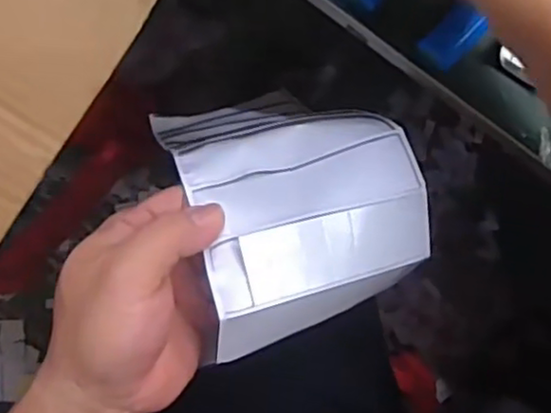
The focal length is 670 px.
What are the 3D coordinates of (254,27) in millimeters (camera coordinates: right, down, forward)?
(-33, -280, 1046)

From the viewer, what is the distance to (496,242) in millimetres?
1056

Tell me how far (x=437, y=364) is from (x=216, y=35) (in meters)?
0.634

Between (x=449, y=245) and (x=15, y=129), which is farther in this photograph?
(x=449, y=245)

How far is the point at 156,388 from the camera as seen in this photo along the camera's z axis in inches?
13.68

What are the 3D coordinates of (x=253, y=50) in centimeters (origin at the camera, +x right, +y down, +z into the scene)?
(-3.5, -24.8, 106.2)

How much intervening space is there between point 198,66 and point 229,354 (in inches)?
30.74

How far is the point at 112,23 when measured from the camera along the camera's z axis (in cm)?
33.7

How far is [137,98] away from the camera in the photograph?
3.451 feet

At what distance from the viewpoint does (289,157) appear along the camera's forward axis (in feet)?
1.212

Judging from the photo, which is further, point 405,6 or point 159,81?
point 159,81

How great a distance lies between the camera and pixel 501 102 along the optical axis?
371 millimetres

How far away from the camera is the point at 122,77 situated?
3.360 feet

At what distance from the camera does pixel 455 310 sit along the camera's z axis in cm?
107.9

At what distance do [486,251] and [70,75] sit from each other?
861mm

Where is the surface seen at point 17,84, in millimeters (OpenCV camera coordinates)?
(-126, -59, 327)

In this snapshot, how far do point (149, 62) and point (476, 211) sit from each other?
0.567 metres

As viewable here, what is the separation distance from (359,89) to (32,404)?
81.9 centimetres

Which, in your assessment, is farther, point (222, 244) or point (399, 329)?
point (399, 329)

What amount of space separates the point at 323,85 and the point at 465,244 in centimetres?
34.3

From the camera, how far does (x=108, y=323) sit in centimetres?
31.2
